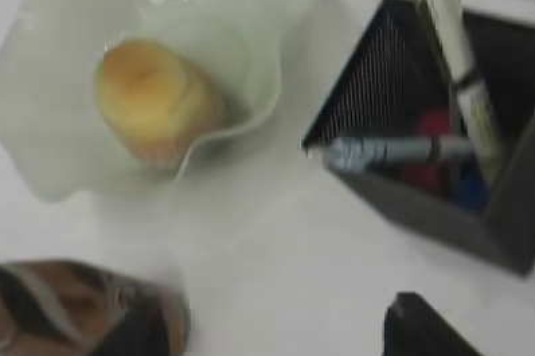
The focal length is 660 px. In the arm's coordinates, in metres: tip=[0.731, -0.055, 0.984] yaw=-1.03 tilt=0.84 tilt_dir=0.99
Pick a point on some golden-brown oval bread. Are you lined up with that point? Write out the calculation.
Golden-brown oval bread: at (157, 93)
Where the gripper would land if it went straight down: (463, 352)
Error right in the picture ≈ -0.128 m
Error up in the picture ≈ 0.128 m
Picture right, in the arm's axes = (cos(yaw), sin(yaw)) = (cos(-1.03), sin(-1.03)) = (0.515, -0.857)
Picture up, in the arm's axes = (-sin(yaw), cos(yaw)) = (0.857, 0.515)
Move = error right × picture right + error up × picture up = -0.128 × (0.515, -0.857) + 0.128 × (0.857, 0.515) = (0.044, 0.176) m
Goal = tip + move = (0.731, -0.055) + (0.044, 0.176) = (0.775, 0.121) m
Distance to move = √(0.044² + 0.176²) = 0.181 m
Lined up (within 0.02 m)? 0.181 ≥ 0.02, so no
